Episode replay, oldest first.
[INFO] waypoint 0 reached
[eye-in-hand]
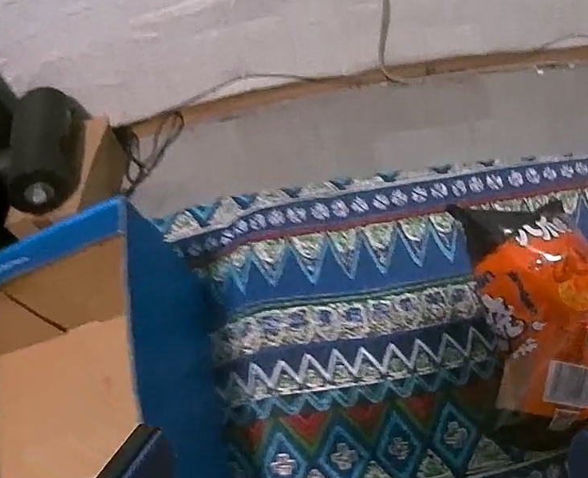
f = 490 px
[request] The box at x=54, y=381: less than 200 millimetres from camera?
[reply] no
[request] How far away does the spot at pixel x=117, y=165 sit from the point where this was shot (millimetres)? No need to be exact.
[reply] 922
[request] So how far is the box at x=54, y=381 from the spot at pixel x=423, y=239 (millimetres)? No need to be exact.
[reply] 303
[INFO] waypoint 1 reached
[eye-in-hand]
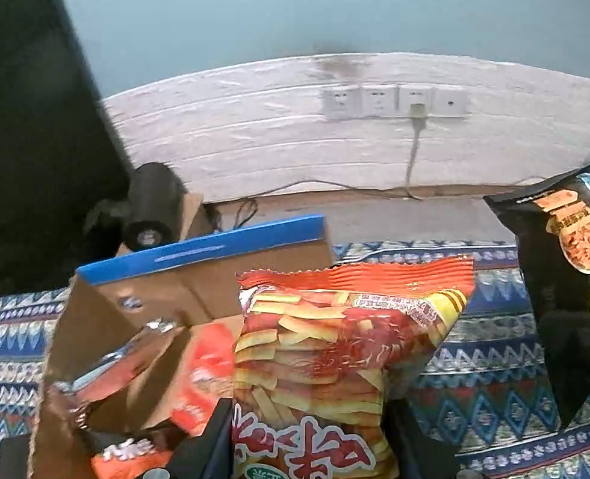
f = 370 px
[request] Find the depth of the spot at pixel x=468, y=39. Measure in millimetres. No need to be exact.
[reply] 668
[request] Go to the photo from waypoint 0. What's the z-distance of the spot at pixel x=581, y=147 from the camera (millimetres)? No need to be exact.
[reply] 782
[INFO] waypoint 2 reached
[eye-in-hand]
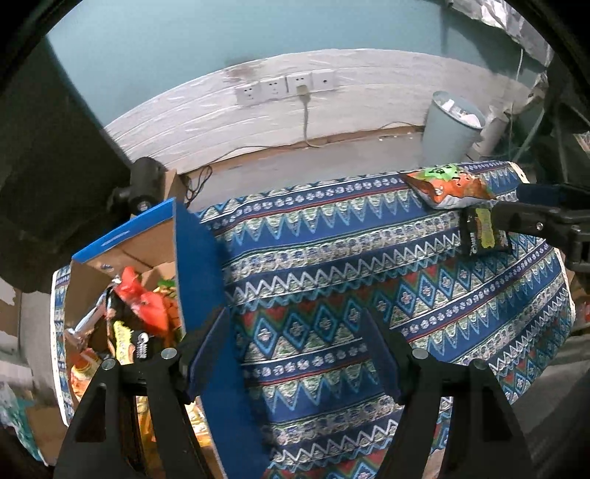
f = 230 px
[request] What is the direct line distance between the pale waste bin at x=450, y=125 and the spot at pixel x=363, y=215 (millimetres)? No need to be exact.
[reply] 641
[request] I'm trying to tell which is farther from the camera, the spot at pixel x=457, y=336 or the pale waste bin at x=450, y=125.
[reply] pale waste bin at x=450, y=125
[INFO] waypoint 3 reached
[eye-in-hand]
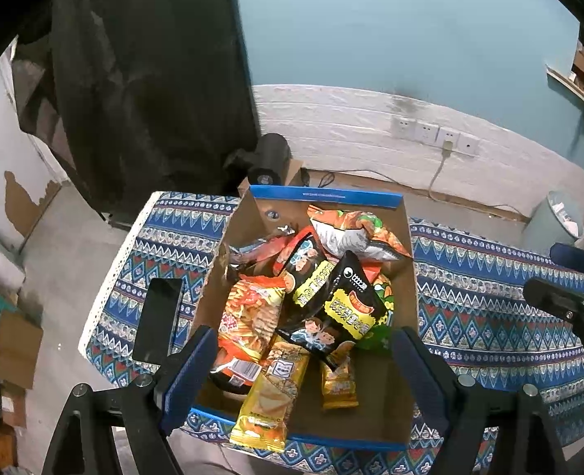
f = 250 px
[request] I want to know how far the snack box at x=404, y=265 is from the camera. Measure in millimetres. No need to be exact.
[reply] 279
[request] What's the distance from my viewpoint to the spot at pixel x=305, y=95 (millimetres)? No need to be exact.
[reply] 784
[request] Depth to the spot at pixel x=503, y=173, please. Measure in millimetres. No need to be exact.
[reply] 721
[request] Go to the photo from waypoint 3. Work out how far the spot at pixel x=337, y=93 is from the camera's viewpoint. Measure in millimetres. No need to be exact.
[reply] 750
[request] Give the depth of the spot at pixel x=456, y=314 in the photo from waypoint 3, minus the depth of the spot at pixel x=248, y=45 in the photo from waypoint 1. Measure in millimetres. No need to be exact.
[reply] -393
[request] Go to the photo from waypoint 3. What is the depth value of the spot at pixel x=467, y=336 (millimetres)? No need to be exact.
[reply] 294
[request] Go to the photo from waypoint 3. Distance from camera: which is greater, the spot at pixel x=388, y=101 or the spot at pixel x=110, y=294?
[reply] spot at pixel x=388, y=101
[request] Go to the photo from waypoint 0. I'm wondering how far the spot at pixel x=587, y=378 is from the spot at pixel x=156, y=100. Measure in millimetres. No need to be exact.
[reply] 901
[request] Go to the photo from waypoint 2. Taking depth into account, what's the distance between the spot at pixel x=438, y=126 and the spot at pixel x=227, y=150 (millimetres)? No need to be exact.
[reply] 816
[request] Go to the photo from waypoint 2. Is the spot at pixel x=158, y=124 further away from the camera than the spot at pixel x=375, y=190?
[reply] yes
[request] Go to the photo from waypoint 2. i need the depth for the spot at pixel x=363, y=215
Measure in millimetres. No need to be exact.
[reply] 299
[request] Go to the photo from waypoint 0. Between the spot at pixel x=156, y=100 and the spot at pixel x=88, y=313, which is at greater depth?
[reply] spot at pixel x=156, y=100
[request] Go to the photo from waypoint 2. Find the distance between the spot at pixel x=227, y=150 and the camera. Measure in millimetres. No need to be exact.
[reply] 811
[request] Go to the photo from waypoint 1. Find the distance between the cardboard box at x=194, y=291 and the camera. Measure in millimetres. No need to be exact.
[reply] 325
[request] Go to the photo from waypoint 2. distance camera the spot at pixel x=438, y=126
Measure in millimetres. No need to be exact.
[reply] 612
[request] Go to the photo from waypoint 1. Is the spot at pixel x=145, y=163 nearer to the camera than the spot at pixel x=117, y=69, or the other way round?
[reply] spot at pixel x=117, y=69
